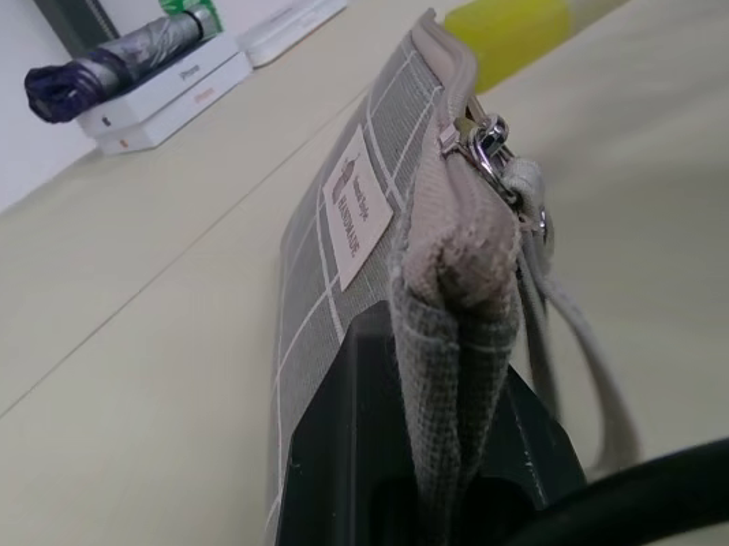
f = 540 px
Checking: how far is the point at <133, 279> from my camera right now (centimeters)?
31.7 cm.
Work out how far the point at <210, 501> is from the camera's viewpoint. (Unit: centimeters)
16.3 cm.
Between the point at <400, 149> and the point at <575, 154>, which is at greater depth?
The point at <575, 154>.
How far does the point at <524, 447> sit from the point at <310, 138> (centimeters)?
35.1 cm.
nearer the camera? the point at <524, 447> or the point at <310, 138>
The point at <524, 447>.
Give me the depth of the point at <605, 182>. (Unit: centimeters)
21.4 cm.
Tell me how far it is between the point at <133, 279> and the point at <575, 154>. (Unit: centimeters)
25.0 cm.
